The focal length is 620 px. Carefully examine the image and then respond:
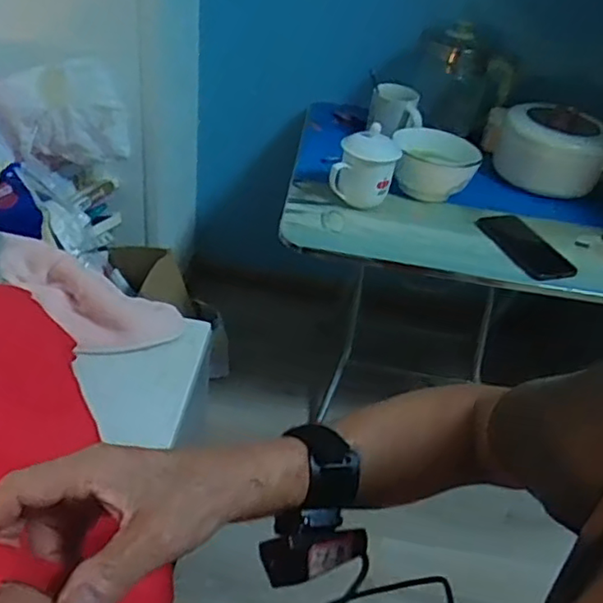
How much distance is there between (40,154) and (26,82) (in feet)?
0.342

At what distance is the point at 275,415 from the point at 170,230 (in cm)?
59.6

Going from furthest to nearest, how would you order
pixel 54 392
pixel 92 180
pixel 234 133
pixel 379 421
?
1. pixel 234 133
2. pixel 92 180
3. pixel 54 392
4. pixel 379 421

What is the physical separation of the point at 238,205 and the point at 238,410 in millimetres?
576

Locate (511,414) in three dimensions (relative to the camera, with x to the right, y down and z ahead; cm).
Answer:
(13.9, 7.5, 40.9)

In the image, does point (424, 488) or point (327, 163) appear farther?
point (327, 163)

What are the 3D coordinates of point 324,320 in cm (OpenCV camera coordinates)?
(5.9, 5.1, 162.5)

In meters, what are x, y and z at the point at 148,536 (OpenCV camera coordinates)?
(-0.075, 0.114, 0.302)

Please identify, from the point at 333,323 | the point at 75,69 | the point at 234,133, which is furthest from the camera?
the point at 333,323

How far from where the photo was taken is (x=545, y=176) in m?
1.111

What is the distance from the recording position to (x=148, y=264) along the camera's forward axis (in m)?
1.094

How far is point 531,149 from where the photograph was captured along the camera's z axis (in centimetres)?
110.7

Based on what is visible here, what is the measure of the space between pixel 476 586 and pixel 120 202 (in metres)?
0.954

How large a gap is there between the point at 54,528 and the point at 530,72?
3.929ft

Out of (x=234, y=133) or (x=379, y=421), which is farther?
(x=234, y=133)

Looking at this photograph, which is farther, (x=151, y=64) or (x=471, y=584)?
(x=151, y=64)

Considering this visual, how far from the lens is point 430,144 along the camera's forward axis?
1.049 m

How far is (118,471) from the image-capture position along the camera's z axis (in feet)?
1.052

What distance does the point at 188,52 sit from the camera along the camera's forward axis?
4.015ft

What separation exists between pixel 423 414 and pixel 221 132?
1148 mm

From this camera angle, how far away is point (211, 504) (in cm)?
32.5

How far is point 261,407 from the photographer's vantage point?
4.152 ft

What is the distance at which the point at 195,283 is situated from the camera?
1.600 meters
